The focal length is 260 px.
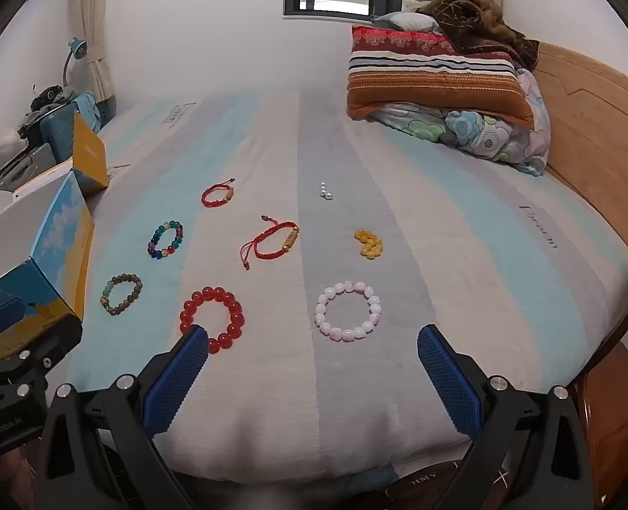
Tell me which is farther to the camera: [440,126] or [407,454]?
[440,126]

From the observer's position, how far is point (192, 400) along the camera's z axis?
0.619ft

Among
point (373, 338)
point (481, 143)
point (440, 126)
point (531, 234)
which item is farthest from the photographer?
point (440, 126)

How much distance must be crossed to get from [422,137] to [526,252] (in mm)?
595

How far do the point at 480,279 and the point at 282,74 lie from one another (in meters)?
1.23

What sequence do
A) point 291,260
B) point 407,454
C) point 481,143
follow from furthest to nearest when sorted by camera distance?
1. point 481,143
2. point 291,260
3. point 407,454

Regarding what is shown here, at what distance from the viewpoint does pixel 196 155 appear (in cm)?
56.8

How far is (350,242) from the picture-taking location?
34.2 cm

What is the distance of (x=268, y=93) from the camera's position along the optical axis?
3.363ft

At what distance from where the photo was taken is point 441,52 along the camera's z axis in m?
0.62

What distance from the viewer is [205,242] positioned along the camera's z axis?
1.078 feet

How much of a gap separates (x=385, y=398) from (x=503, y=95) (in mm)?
861

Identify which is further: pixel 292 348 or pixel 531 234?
pixel 531 234

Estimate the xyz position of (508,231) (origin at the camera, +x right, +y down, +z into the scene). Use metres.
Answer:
(0.361, -0.044, 0.379)

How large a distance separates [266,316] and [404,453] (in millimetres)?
194

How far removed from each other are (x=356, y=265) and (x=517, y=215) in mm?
410

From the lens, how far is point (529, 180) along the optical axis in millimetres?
603

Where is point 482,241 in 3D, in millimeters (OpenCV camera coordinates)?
(275, -22, 357)

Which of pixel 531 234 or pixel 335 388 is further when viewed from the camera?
pixel 531 234

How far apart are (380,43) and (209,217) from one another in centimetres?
90.3

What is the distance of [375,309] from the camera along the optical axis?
0.26 metres

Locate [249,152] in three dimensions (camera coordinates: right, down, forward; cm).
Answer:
(-15.6, -25.0, 57.9)

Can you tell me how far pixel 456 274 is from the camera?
307mm
